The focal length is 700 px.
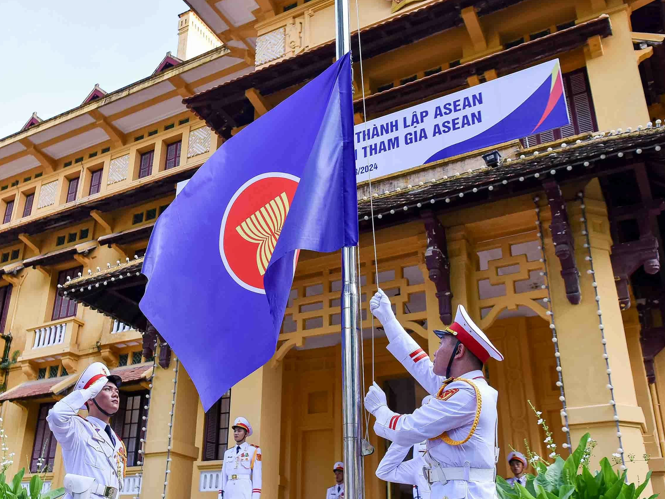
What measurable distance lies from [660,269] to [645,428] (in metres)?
2.68

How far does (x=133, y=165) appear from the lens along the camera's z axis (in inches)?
789

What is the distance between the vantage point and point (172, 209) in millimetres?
5154

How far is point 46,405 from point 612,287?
14.5m

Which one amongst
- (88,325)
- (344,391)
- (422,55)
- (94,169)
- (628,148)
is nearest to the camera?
(344,391)

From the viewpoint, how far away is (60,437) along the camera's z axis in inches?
194

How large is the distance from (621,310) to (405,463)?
6472 mm

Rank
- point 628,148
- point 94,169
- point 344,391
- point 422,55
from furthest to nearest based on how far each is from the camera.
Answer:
point 94,169, point 422,55, point 628,148, point 344,391

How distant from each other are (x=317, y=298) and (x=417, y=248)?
66.4 inches

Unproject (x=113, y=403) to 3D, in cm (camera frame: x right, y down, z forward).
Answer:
(-167, 118, 519)

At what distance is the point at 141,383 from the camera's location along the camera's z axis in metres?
15.9

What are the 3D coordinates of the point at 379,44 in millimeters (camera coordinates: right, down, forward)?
(792, -3584, 12605)

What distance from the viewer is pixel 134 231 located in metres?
17.5

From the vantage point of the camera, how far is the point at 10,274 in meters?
19.5

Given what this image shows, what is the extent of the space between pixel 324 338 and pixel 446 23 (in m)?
5.68

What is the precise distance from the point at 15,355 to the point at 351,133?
1685 centimetres

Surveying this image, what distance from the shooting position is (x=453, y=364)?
453 centimetres

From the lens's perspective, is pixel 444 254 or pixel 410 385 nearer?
pixel 444 254

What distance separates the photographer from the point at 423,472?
14.7ft

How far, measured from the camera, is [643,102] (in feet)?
34.0

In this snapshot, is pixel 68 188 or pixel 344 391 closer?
pixel 344 391

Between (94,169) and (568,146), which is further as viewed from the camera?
(94,169)

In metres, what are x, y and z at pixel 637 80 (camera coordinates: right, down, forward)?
(4.30, -2.39, 10.56)
